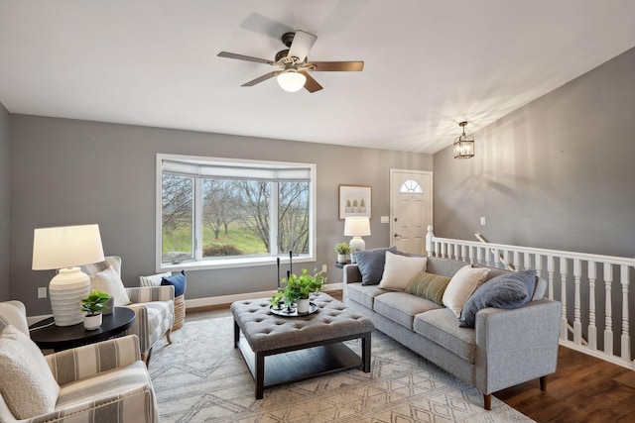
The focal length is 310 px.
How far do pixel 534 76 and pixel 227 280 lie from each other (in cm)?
480

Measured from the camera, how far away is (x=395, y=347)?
307 cm

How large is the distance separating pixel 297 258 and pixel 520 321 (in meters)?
3.30

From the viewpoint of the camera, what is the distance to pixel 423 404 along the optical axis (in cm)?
217

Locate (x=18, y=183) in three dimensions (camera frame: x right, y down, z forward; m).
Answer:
(-3.38, -0.31, 3.48)

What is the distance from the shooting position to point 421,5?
8.08 ft

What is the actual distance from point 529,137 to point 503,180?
0.70 meters

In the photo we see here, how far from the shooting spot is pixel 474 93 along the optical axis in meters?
3.94

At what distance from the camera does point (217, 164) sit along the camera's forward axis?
15.1 feet

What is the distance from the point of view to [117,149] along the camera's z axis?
12.8 ft

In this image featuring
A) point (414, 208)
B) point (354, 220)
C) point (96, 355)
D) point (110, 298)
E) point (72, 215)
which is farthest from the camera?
point (414, 208)

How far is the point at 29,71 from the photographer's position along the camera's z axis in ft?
9.25

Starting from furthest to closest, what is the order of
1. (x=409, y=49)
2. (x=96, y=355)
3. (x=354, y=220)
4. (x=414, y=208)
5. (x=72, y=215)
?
(x=414, y=208) → (x=354, y=220) → (x=72, y=215) → (x=409, y=49) → (x=96, y=355)

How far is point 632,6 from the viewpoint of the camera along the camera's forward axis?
2811mm

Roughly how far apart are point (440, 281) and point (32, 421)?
2.91 metres

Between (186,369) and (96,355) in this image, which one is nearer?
(96,355)

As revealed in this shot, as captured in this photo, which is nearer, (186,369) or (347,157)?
(186,369)

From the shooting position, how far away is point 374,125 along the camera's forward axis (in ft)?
15.0

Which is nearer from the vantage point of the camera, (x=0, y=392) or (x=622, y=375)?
(x=0, y=392)

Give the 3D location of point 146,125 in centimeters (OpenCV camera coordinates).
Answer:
(-222, -112, 400)

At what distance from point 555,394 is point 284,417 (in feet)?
6.59

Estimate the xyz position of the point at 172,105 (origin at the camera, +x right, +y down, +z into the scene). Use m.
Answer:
(-1.68, -1.23, 3.57)

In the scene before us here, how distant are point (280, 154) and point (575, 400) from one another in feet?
13.8
